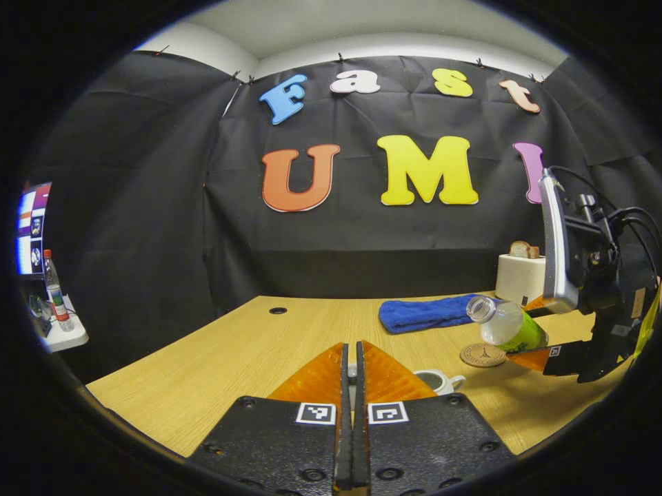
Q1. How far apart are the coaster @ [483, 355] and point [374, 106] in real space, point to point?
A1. 96.2 centimeters

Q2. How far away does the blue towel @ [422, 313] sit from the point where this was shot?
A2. 44.9 centimeters

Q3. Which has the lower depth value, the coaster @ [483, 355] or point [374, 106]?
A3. the coaster @ [483, 355]

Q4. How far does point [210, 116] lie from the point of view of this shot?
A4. 76.4 centimeters

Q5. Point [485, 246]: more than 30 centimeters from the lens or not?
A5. yes

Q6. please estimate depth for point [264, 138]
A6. 81.1 centimeters

